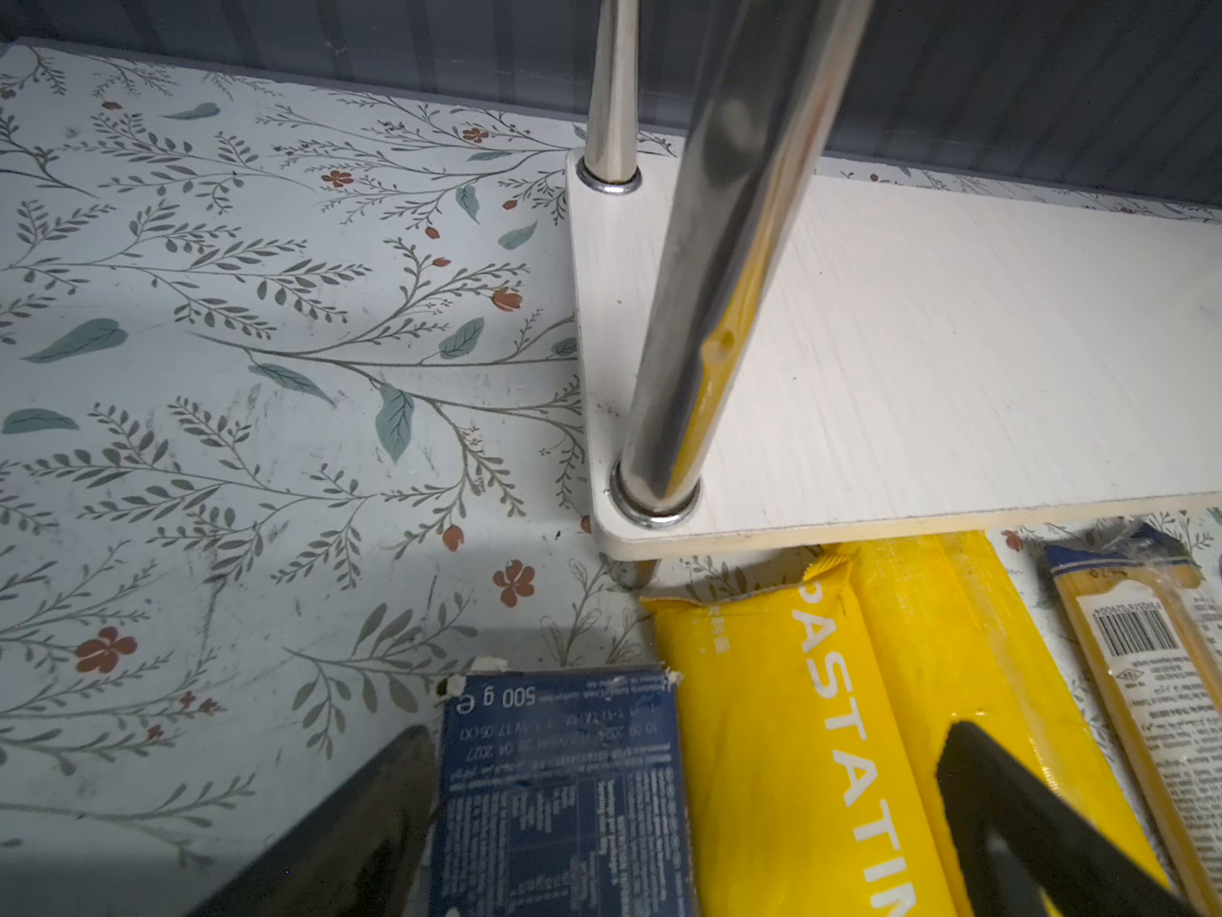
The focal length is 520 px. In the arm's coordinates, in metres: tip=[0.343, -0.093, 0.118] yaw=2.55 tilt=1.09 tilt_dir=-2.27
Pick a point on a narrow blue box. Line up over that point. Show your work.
Narrow blue box: at (562, 823)
Going straight down, the gripper lands at: (639, 782)
Error right in the picture ≈ -0.020 m
Error up in the picture ≈ -0.009 m
Picture right, in the arm's axes = (cos(yaw), sin(yaw)) = (cos(2.55), sin(2.55)) = (-0.830, 0.558)
Picture up, in the arm's axes = (-sin(yaw), cos(yaw)) = (-0.558, -0.830)
Move = error right · picture right + error up · picture up = -0.020 · (-0.830, 0.558) + (-0.009) · (-0.558, -0.830) = (0.022, -0.004) m
New position = tip + move = (0.343, -0.093) + (0.022, -0.004) = (0.365, -0.097) m
Length of the move = √(0.022² + (-0.004)²) = 0.022 m
Lined up before moving (within 0.02 m)? 0.022 ≥ 0.02, so no
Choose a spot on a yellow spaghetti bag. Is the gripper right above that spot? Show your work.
Yellow spaghetti bag: at (812, 835)
Going straight down, the gripper lands at: (639, 782)
Error right in the picture ≈ 0.056 m
Error up in the picture ≈ -0.012 m
Picture right, in the arm's axes = (cos(yaw), sin(yaw)) = (cos(2.55), sin(2.55)) = (-0.830, 0.558)
Picture up, in the arm's axes = (-sin(yaw), cos(yaw)) = (-0.558, -0.830)
Move = error right · picture right + error up · picture up = 0.056 · (-0.830, 0.558) + (-0.012) · (-0.558, -0.830) = (-0.040, 0.041) m
New position = tip + move = (0.343, -0.093) + (-0.040, 0.041) = (0.303, -0.052) m
Length of the move = √((-0.040)² + 0.041²) = 0.057 m
Lined up (within 0.02 m)? 0.057 ≥ 0.02, so no
